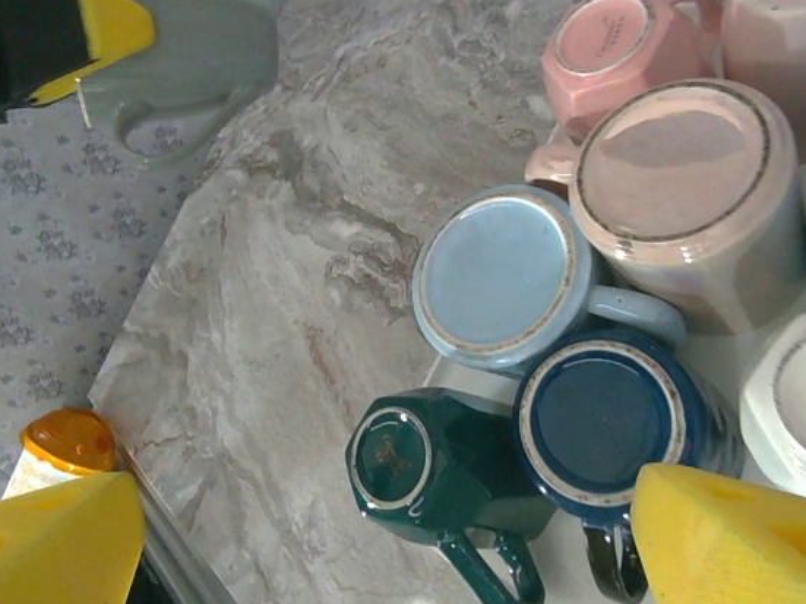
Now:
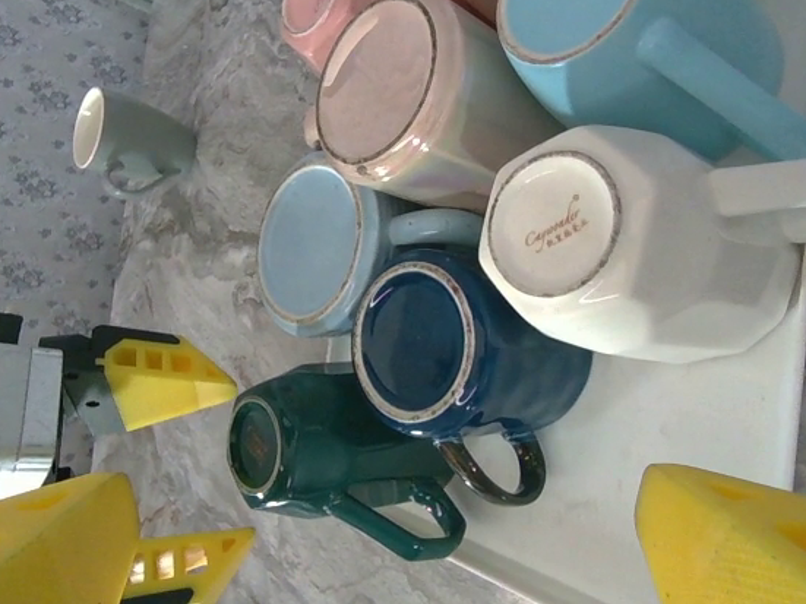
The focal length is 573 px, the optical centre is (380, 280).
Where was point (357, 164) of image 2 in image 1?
[622, 237]
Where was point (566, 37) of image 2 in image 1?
out of view
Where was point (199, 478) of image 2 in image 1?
[229, 427]
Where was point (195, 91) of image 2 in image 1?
[344, 45]
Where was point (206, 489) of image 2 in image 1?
[235, 440]
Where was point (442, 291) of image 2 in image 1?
[653, 388]
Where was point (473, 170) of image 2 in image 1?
[721, 285]
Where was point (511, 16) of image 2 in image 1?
out of view
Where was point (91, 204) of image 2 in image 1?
hidden
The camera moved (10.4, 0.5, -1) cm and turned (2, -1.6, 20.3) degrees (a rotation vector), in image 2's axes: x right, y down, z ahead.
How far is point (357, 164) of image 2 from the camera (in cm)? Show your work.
In image 1: (622, 237)
Lens distortion: small
With the camera's turn undone = (622, 237) rotated by (-2, 1.6, -20.3) degrees = (613, 172)
Parallax in x = 613 − 357 = 256 px
Pixels from centre = 613 − 380 = 233 px
Depth = (focal length × move right − pixels from centre × move ahead) / parallax = (573 × 10.4 − 233 × (-1)) / 256 = (5959.2 − (-233)) / 256 = 6192.2 / 256 = 24.2 cm
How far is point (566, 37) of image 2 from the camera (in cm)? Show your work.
In image 1: out of view, so can't triangulate
Estimated depth ≈ 19.0 cm
